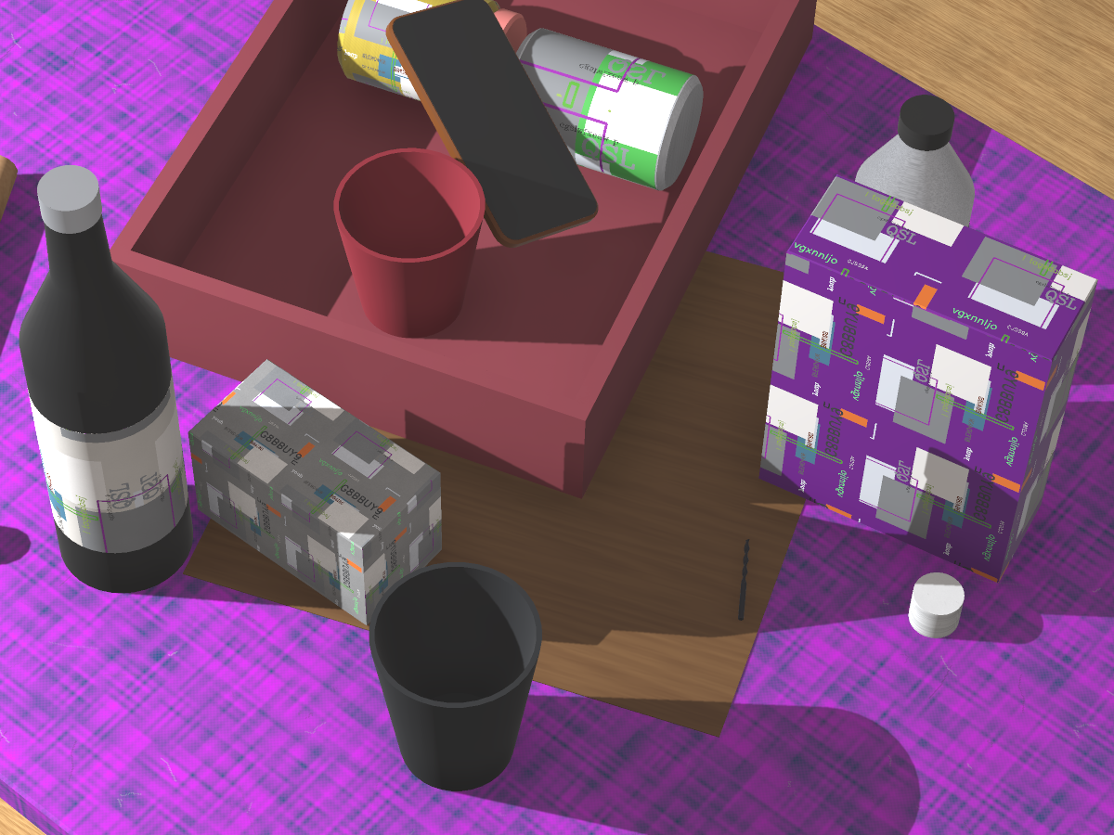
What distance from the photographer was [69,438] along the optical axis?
1586 mm

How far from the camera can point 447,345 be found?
180.5 cm

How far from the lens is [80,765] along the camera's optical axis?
1631 millimetres

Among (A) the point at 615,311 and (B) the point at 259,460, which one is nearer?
(B) the point at 259,460

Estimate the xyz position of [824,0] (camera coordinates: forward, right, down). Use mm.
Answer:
(3097, 274, -427)

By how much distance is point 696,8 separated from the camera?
6.471 feet

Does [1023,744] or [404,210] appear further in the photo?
[404,210]

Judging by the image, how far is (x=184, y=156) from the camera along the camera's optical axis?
1796mm

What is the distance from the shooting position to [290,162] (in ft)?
6.20

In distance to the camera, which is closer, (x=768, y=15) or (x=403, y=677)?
(x=403, y=677)

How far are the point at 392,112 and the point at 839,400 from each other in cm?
40.9

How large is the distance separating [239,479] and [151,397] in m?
0.11

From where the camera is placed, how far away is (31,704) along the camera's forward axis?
5.426 feet

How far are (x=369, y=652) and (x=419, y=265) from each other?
226 millimetres

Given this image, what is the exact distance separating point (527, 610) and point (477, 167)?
333 millimetres

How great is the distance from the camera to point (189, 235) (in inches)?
72.26

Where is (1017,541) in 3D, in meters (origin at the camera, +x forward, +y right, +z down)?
(1.717, 0.262, 0.070)
